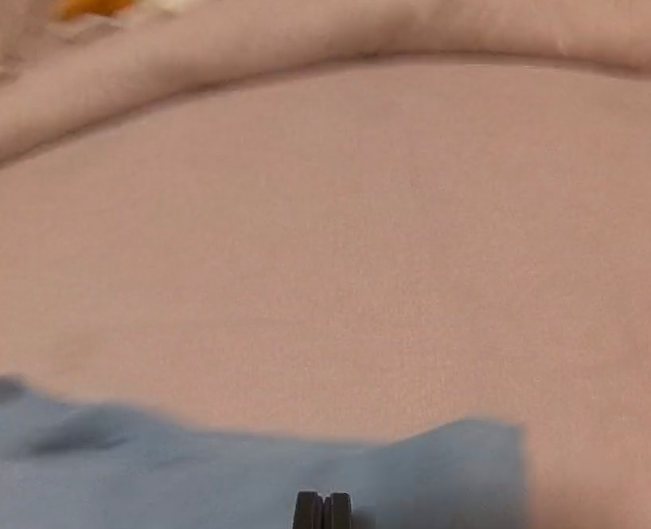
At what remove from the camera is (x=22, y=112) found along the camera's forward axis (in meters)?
0.45

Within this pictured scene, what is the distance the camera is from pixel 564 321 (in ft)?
0.63

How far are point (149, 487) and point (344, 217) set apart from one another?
0.17m

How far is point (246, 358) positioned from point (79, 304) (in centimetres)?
12.7

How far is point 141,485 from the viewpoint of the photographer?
0.17 metres

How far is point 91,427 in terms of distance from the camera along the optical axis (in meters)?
0.20

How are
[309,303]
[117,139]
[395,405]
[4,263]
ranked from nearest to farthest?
[395,405] → [309,303] → [4,263] → [117,139]

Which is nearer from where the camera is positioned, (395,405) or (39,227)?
(395,405)

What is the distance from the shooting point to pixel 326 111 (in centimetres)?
36.8

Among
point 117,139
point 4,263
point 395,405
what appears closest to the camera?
point 395,405

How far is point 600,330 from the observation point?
0.18 meters

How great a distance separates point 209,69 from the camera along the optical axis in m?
0.42

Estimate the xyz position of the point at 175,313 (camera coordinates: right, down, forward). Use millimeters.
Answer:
(-76, 23, 245)

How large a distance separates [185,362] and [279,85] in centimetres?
28.9

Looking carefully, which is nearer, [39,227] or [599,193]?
[599,193]

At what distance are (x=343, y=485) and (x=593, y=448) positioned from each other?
92mm

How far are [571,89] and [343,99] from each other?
0.576 ft

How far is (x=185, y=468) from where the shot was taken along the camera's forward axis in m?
0.17

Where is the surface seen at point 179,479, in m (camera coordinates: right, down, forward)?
(-0.056, 0.078, 0.169)

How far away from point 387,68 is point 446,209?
20.3cm

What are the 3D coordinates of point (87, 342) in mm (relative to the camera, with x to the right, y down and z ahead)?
(-128, 37, 246)

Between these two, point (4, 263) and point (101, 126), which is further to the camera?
point (101, 126)

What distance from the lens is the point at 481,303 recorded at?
0.680ft
